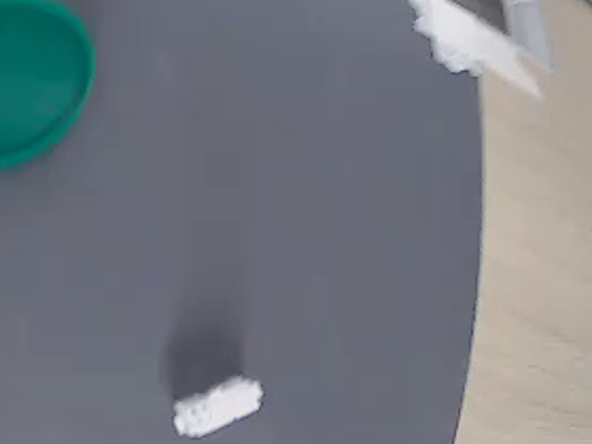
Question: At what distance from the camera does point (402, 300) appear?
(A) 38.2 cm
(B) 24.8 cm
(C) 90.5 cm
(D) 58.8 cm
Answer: B

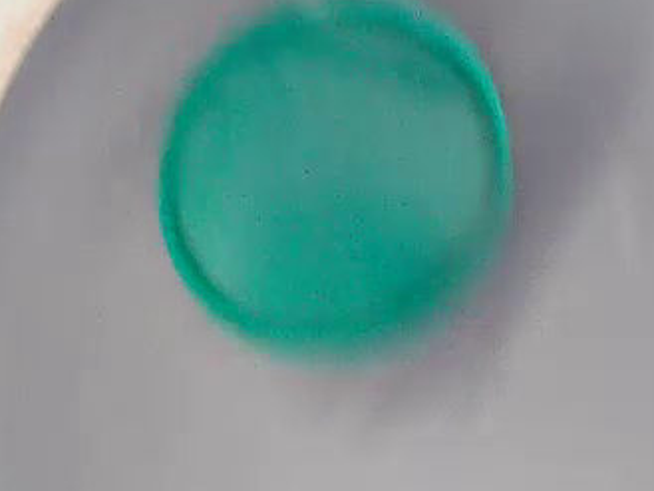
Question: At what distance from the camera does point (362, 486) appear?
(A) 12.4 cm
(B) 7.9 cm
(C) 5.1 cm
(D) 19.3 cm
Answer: A

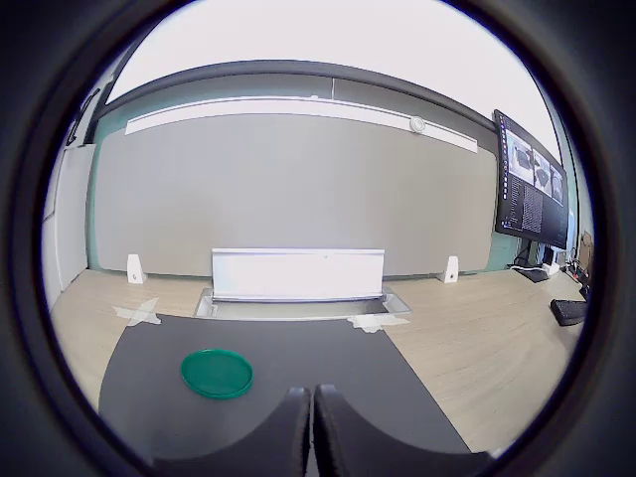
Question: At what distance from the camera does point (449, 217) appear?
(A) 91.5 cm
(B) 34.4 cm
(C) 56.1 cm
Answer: C

